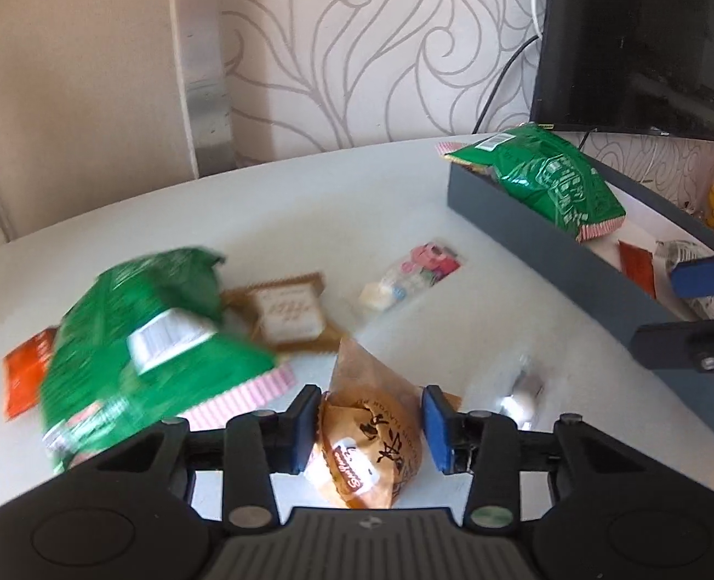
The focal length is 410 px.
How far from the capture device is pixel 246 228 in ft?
1.043

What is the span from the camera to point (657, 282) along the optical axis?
25.8cm

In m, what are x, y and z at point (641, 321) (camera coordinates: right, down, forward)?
(0.163, 0.018, 0.194)

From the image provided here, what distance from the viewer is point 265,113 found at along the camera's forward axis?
1.661 ft

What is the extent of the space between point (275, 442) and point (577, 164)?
282mm

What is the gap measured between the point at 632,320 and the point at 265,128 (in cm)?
49.0

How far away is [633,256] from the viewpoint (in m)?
0.266

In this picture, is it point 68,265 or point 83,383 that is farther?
point 68,265

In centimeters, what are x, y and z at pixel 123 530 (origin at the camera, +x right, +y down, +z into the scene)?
(-3.9, 3.9, 5.0)

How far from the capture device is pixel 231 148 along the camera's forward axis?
1.499ft

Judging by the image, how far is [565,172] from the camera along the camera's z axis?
256 mm

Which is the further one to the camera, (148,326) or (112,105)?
(112,105)

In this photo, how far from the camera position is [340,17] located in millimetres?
455

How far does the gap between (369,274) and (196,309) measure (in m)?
0.132

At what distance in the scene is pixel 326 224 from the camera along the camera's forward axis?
31.9 centimetres

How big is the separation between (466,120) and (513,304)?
48.2cm

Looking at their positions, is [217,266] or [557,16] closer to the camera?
[217,266]

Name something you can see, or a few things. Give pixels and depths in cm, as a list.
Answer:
- orange sachet (26,373): 17.2 cm
- white table (275,219): 32.6 cm
- green chip bag (543,176): 26.0 cm
- orange-brown pastry packet (360,444): 11.3 cm
- TV (637,44): 52.5 cm
- small silver sweet (521,389): 18.5 cm
